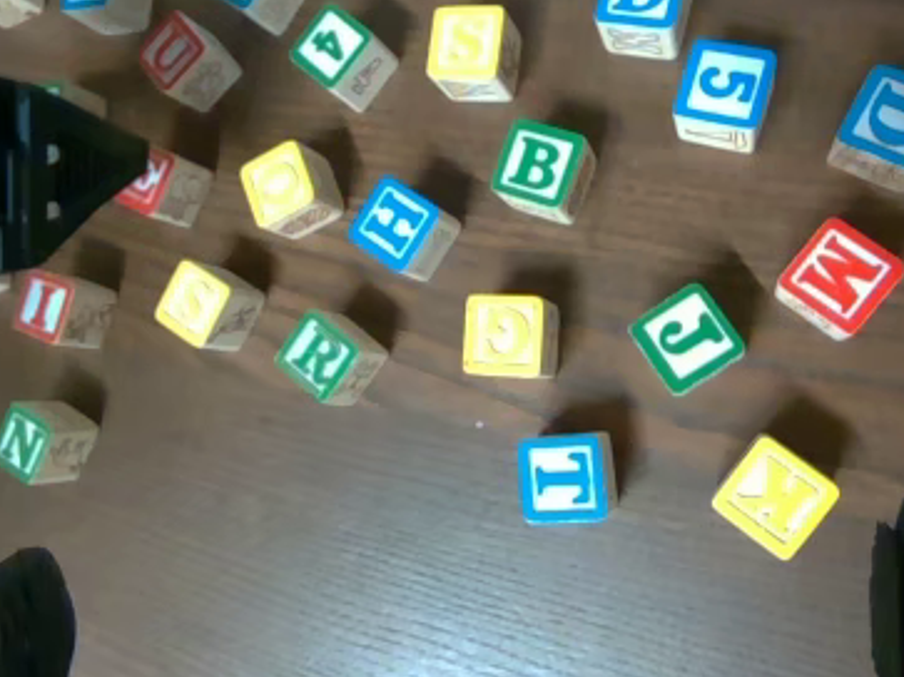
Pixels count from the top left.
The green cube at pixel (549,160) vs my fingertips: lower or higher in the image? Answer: higher
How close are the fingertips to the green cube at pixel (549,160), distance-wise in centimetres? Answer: 23.2 cm
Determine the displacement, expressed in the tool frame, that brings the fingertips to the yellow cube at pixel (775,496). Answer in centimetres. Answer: 10.7 cm to the right, 10.0 cm down, 14.4 cm forward
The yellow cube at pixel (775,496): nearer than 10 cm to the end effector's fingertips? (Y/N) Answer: N
